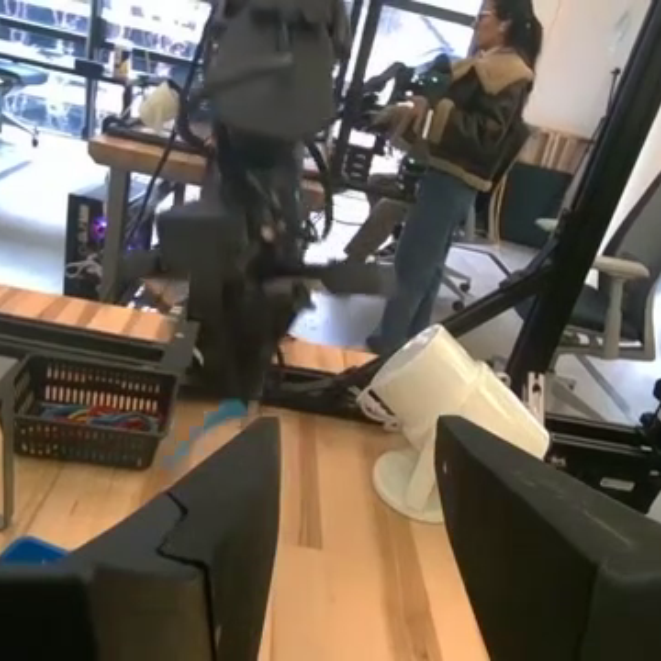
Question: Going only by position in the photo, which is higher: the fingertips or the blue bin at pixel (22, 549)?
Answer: the fingertips

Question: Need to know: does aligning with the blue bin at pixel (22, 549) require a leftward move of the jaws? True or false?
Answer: true

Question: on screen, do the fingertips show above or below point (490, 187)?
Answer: below

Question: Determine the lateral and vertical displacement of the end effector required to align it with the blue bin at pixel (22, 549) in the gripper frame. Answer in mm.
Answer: 201 mm to the left and 210 mm down

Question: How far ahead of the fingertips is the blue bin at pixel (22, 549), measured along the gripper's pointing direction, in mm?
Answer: 221 mm

